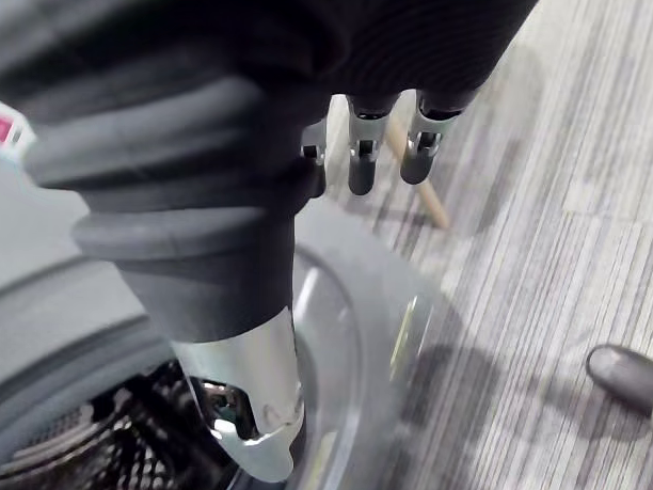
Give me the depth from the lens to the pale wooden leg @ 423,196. 67 cm
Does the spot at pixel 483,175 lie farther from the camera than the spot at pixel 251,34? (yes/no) yes
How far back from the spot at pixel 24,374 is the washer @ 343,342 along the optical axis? 23 cm
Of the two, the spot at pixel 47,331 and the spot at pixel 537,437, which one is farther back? the spot at pixel 537,437
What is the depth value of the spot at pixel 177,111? 5 cm
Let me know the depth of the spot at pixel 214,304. 6 cm
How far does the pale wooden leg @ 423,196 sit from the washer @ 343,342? 41 cm
